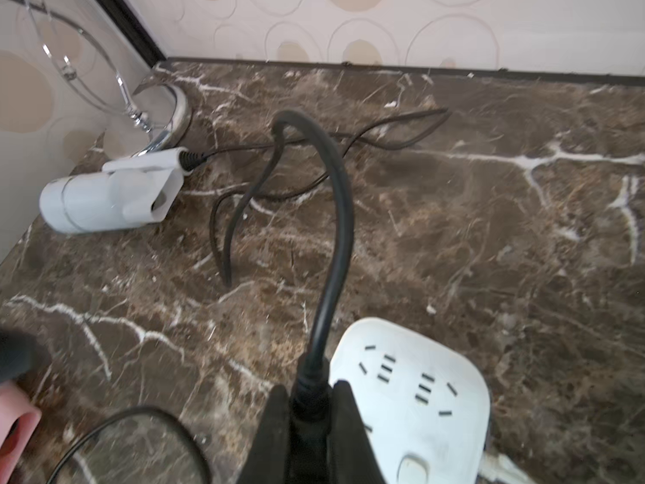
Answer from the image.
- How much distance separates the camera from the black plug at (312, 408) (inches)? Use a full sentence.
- The estimated depth of the black plug at (312, 408) from the camera is 3.2in.
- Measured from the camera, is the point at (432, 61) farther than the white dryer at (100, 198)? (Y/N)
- Y.
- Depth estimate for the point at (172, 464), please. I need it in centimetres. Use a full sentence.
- Relative to the camera, the point at (172, 464) sits at a depth of 23.4cm.
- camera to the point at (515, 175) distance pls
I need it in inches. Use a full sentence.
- The distance between the lens and the point at (515, 175) is 10.2in.
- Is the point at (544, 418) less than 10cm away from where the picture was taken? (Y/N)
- N.
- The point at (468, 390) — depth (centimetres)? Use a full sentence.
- The z-distance from the camera to the point at (468, 390) is 18.1cm.
